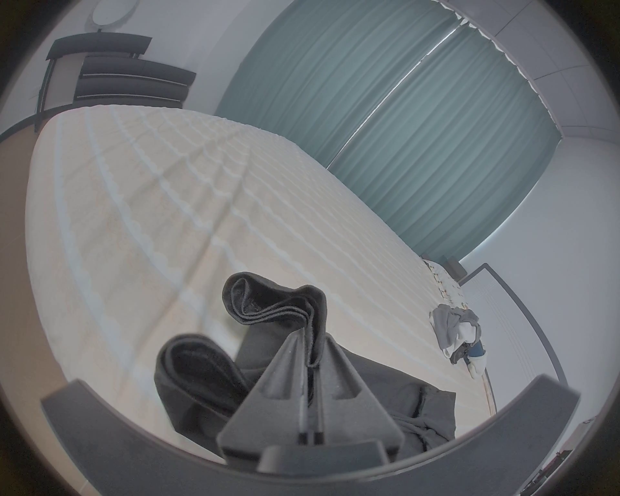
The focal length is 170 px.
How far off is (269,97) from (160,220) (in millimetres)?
1958

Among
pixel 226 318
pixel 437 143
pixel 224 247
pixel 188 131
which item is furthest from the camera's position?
pixel 437 143

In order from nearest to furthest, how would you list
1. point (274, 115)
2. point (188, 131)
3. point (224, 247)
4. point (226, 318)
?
point (226, 318) → point (224, 247) → point (188, 131) → point (274, 115)

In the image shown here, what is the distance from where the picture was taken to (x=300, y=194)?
49.1 cm

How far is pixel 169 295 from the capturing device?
124mm

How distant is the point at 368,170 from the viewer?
4.712 ft

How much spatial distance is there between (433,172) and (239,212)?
1717 millimetres

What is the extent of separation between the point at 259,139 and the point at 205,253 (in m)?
0.711

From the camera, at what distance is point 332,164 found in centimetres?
151.5

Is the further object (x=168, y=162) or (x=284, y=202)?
(x=284, y=202)

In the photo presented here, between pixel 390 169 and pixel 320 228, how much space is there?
4.505 feet

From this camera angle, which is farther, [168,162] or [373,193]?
[373,193]

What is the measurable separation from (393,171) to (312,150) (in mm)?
800

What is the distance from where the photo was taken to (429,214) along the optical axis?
1.407m

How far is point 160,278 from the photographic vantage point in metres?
0.127

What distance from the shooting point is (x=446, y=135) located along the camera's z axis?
1.051 metres

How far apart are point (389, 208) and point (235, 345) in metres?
1.689

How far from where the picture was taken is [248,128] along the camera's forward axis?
27.98 inches

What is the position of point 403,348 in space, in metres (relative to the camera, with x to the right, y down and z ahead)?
(0.197, 0.210, 0.289)

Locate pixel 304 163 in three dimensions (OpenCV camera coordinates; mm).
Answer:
(-25, -471, 872)

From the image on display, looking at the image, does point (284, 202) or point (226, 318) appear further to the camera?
point (284, 202)

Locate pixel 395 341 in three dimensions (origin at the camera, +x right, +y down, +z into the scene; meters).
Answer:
(0.176, 0.189, 0.290)

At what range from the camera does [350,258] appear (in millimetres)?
406
